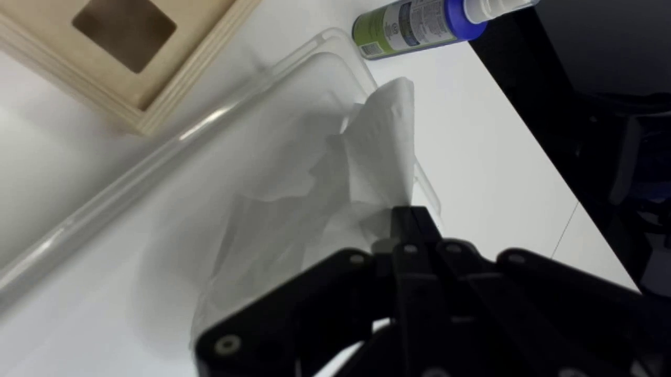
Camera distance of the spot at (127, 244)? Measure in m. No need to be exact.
Roughly 0.22 meters.

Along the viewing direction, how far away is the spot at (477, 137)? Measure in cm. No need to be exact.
Its depth is about 56 centimeters.

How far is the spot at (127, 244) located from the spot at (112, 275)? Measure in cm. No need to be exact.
Roughly 2 centimeters in a straight line.

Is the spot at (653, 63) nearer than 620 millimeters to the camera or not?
no

